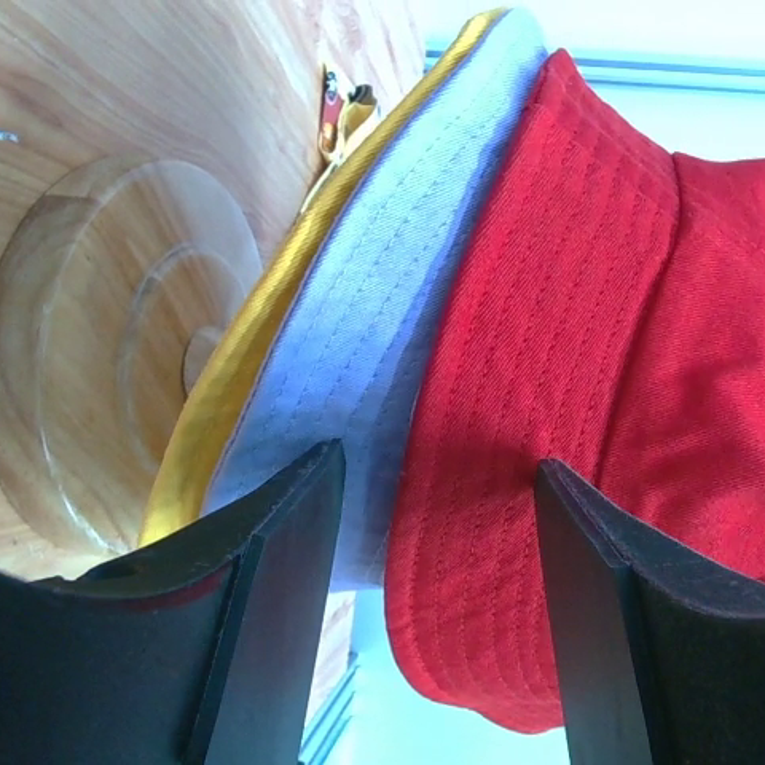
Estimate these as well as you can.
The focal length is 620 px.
- If the goal is to get the maroon hat at [706, 333] nearer the photo's vertical midline, should I tap its right or left side?
- Right
- Measuring x from the photo's centre, increasing to the left, is the maroon hat at [706, 333]'s horizontal error positive or negative?
- Negative
